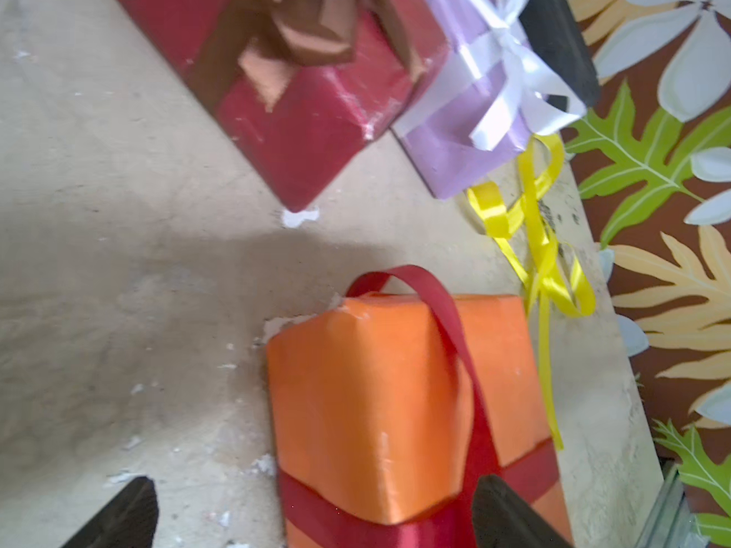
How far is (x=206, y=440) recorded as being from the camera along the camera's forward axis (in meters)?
0.163

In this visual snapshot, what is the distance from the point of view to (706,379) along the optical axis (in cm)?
59.5

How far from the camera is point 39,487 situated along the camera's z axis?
0.391ft

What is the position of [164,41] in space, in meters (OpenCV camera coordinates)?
(-0.105, -0.112, 0.185)

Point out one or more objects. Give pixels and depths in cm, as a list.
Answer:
- tied brown bow [309, 33]: 13.9 cm
- tied white bow [507, 61]: 28.8 cm

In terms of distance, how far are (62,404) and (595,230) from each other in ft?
2.448

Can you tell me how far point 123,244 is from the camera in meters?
0.158

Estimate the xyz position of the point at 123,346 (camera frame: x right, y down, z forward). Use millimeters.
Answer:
(-105, 29, 148)

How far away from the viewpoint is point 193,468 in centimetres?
15.6

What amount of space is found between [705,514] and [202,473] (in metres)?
0.767

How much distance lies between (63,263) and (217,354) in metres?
0.075

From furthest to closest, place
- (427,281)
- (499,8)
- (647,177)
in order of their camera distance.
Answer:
(647,177)
(499,8)
(427,281)

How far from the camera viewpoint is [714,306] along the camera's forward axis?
0.586 m

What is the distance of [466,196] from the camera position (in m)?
0.384

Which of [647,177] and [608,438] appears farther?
[647,177]

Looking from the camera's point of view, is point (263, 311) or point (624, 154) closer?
point (263, 311)

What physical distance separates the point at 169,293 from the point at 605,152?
2.325ft

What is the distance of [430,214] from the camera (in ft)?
1.094
